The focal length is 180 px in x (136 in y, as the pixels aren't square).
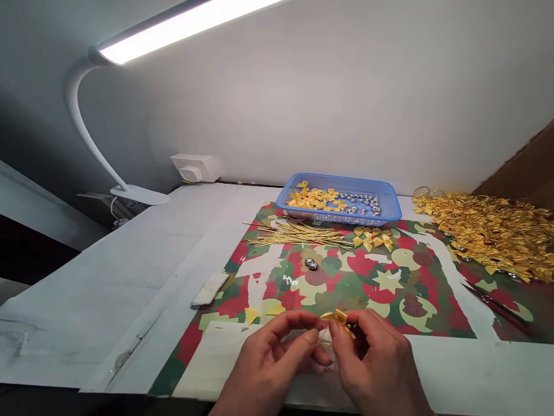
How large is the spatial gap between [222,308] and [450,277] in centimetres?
37.6

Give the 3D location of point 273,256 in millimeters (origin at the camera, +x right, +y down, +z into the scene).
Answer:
(-3, 117, 352)

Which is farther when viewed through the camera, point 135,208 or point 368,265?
point 135,208

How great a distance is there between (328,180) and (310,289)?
0.36m

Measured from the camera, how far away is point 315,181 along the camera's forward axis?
51.5cm

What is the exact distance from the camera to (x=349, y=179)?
0.48 m

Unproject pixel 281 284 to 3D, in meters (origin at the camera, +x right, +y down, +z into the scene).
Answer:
(0.010, 0.162, 0.303)

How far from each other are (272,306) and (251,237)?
0.540ft

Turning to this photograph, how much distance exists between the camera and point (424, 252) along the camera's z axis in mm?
310

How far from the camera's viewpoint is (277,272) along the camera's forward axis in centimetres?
32.3

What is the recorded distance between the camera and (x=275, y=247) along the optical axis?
36.8cm

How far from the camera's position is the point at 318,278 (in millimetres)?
303

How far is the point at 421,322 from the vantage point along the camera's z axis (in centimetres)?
22.3

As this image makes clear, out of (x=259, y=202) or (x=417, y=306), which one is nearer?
(x=417, y=306)

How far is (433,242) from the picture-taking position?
1.076 ft

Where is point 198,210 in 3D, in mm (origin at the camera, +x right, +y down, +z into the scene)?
(-175, 6, 494)

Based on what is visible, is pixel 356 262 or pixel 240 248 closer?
pixel 356 262

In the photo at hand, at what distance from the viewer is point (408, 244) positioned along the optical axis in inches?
13.08

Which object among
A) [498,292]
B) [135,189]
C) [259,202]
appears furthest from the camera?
[135,189]

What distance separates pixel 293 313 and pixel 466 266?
33.6cm

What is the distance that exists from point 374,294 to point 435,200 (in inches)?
15.53

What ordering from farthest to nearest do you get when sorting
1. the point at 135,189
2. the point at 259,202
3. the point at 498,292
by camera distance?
the point at 135,189 > the point at 259,202 > the point at 498,292

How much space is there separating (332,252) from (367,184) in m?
0.28
